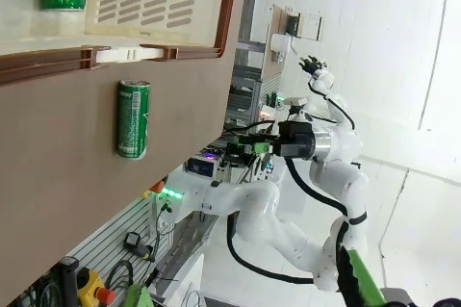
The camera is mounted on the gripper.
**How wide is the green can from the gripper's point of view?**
approx. 0.054m

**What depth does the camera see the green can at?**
approx. 0.569m

